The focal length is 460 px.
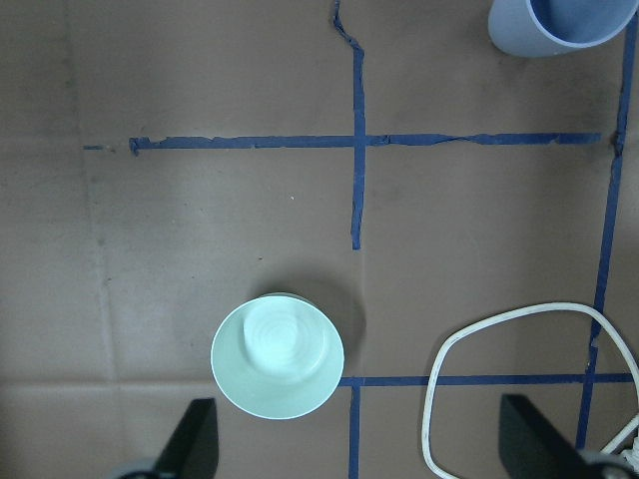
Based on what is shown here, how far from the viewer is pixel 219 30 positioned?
39.6 cm

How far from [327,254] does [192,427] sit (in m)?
0.319

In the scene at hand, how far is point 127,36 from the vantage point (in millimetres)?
396

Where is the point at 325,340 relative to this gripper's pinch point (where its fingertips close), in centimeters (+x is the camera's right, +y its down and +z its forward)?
(-1.0, 4.1, 28.7)

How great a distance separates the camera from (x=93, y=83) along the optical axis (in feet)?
1.327

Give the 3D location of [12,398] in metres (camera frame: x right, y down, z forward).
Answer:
(-0.321, 0.166, 0.469)

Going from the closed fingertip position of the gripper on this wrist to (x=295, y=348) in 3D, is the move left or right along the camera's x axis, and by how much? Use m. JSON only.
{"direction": "left", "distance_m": 0.041}

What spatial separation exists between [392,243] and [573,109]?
20.1 cm

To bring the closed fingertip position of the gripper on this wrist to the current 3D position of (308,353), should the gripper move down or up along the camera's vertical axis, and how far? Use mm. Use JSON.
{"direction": "down", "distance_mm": 56}

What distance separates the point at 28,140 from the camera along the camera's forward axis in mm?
415

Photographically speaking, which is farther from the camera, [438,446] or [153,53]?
[438,446]

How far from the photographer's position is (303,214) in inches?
16.95

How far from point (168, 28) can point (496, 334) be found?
0.416 meters

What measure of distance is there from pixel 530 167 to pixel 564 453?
35.8cm

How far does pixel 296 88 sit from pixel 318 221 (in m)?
0.120

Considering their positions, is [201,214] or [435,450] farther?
[435,450]

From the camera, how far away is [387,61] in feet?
1.320

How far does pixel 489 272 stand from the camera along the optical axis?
0.444 m

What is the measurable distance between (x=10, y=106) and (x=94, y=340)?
0.756 feet

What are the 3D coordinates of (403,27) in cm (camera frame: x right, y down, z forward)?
(6.7, -18.0, 39.7)

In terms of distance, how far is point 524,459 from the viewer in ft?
0.418

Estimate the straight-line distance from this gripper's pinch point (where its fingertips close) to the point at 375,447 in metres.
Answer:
0.364

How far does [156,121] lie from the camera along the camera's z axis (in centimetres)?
41.2

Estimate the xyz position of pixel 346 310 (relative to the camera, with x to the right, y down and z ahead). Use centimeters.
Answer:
(2.1, 7.3, 45.1)

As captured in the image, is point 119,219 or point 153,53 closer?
point 153,53
